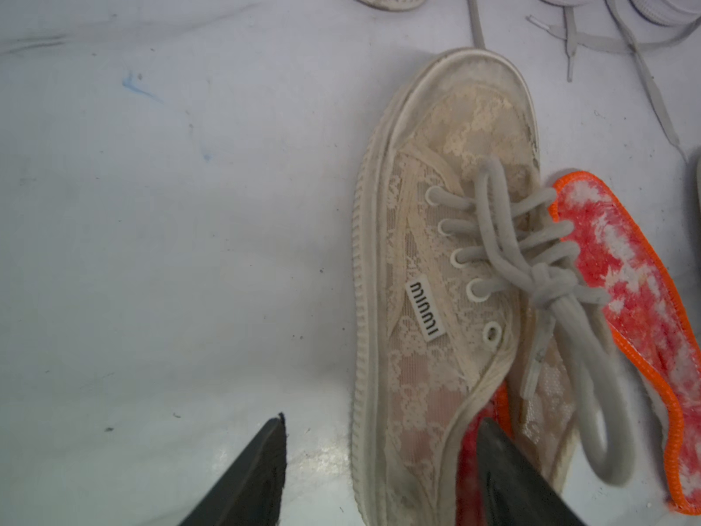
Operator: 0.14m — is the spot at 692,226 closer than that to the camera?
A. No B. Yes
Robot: A
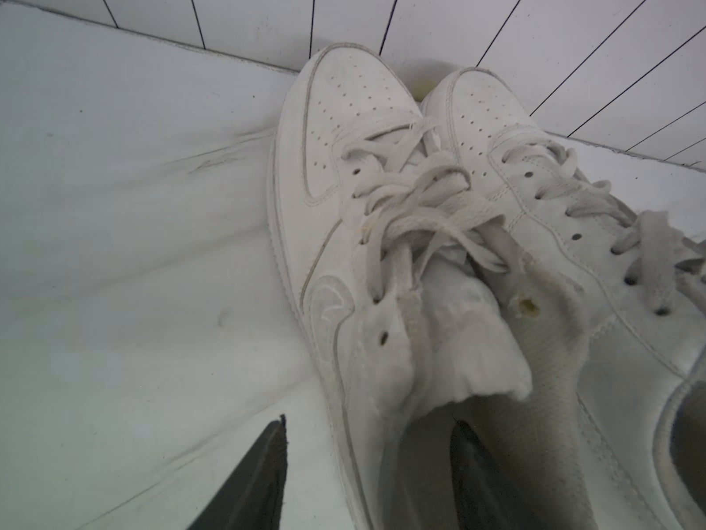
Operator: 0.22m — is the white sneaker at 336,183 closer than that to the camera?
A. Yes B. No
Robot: A
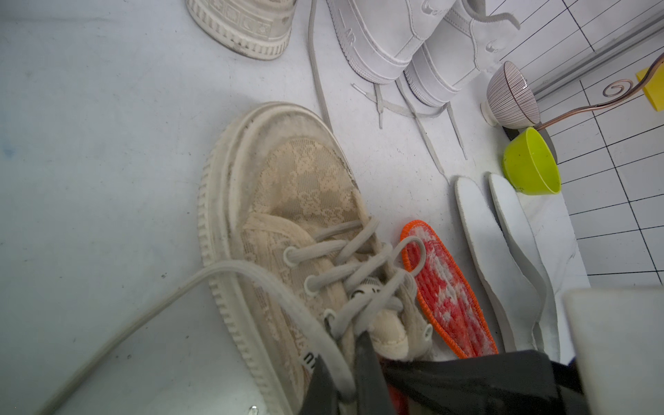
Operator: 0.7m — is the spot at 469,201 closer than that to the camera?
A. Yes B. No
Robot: A
